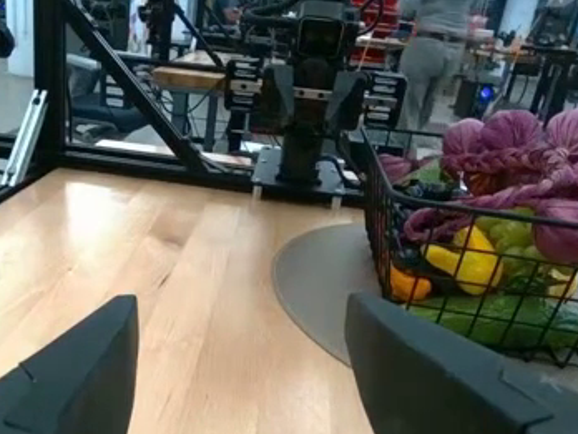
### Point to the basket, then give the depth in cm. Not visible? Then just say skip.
(537, 263), 43.0 centimetres

